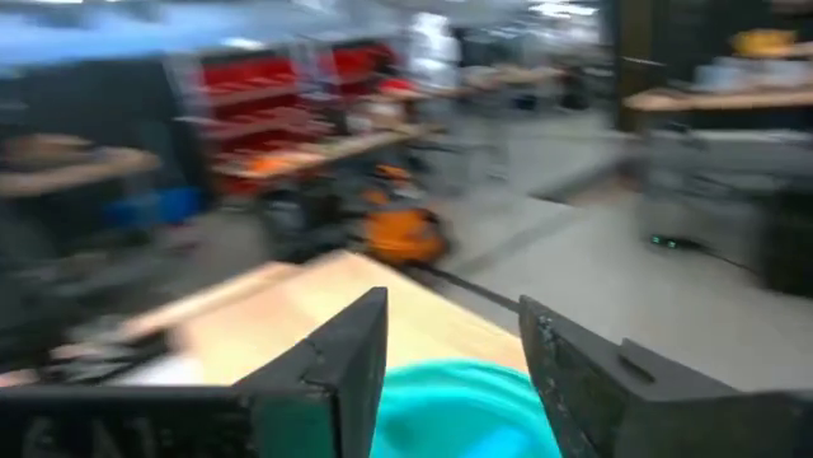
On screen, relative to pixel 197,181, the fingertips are lower.
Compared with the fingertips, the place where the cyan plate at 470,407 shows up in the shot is lower.
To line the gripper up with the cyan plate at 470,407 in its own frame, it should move 2.3 centimetres to the right and 11.2 centimetres down.
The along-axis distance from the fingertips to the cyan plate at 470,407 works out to 7.9 centimetres.
